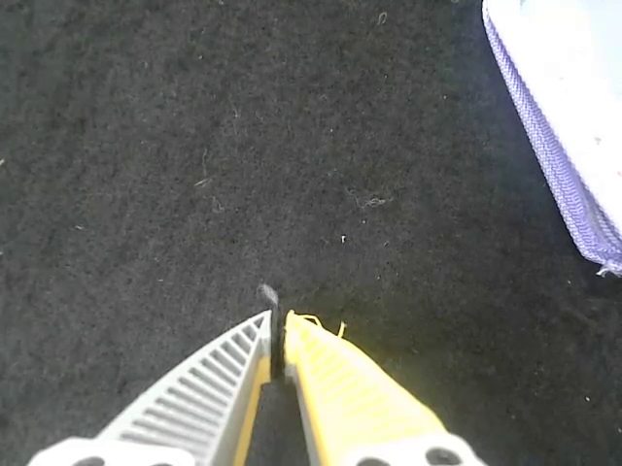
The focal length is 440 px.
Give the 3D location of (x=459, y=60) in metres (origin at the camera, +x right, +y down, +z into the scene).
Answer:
(0.065, -0.069, 0.183)

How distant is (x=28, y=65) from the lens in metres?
0.169

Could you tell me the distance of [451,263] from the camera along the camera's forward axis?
0.559ft

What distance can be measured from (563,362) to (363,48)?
14.5cm

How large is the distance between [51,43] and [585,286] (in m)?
0.228

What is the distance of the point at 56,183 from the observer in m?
0.163

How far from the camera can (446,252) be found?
17.1 cm

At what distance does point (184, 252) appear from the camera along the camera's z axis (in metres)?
0.163

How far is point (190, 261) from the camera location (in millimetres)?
163

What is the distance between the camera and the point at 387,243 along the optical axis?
169 mm

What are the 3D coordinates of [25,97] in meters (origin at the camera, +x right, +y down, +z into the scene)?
(-0.103, -0.049, 0.167)

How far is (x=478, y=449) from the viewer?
16.1 cm

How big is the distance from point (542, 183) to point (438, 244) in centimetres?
5.1

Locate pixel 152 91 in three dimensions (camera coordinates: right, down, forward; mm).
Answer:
(-57, -52, 171)

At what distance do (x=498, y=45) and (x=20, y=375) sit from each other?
22.1 centimetres

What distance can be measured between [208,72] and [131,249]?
74 millimetres

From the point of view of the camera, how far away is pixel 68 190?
0.535 ft

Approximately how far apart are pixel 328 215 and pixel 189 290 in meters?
0.059
